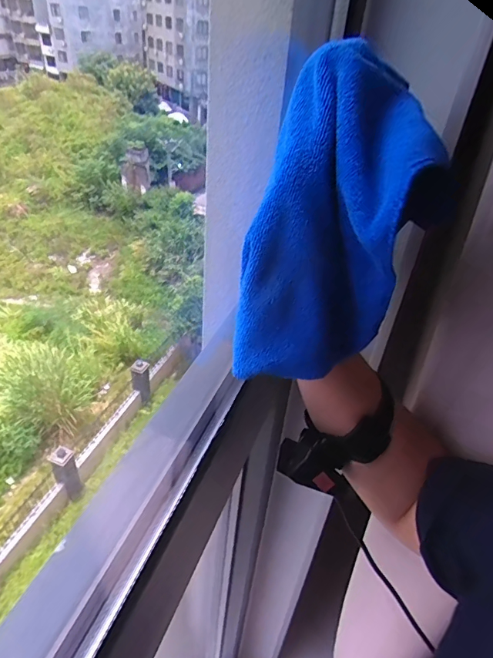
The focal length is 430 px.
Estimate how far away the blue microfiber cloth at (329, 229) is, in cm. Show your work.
Endpoints: (361, 37), (251, 377)
Actual size ≈ 18.4 cm
Size in the image = sqrt((361 - 251)^2 + (377 - 37)^2) = 357 px
Depth = focal length * actual size / size in the image = 430 * 18.4 / 357 = 22.2 cm
